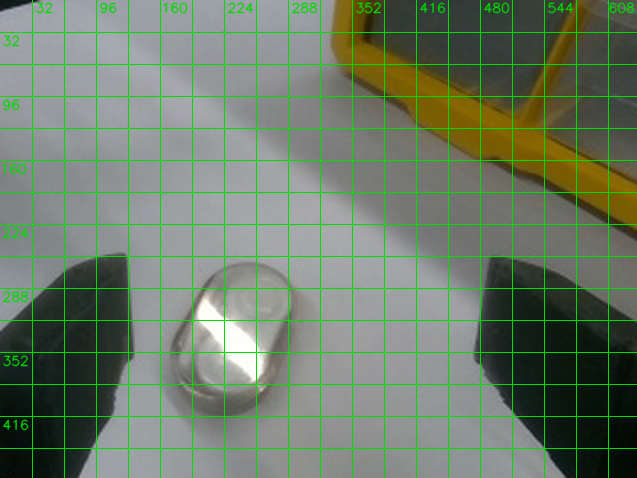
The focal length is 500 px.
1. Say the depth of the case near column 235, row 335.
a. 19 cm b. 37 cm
a. 19 cm
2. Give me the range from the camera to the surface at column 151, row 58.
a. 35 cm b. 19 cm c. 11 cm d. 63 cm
a. 35 cm
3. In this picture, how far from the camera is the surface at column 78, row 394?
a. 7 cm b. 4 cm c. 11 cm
a. 7 cm
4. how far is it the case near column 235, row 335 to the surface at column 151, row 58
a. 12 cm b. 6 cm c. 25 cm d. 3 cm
c. 25 cm
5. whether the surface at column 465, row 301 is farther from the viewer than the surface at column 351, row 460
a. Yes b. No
a. Yes
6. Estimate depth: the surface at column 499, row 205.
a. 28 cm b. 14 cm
a. 28 cm
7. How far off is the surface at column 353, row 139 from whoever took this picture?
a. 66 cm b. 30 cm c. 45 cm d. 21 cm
b. 30 cm
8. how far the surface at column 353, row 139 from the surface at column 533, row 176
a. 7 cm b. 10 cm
b. 10 cm
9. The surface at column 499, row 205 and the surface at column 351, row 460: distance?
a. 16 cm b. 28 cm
a. 16 cm
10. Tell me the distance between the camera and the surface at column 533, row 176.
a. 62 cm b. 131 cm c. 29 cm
c. 29 cm
